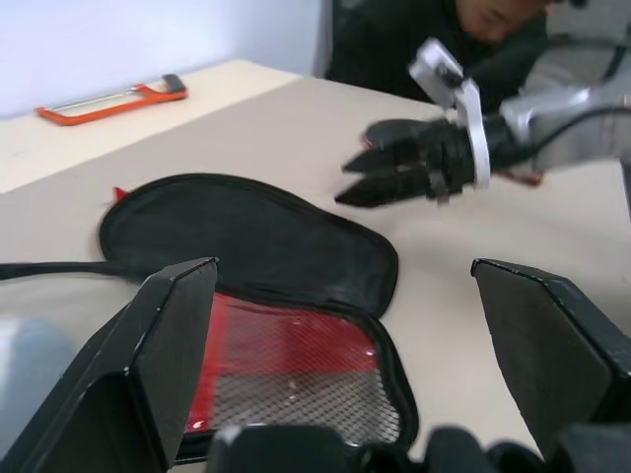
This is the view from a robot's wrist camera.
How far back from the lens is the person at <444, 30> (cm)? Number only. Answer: 81.0
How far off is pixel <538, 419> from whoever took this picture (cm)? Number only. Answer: 7.4
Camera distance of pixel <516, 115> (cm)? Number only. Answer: 30.8
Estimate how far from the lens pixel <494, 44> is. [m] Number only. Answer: 0.807
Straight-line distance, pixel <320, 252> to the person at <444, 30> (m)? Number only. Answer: 0.683
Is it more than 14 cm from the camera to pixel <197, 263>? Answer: nope
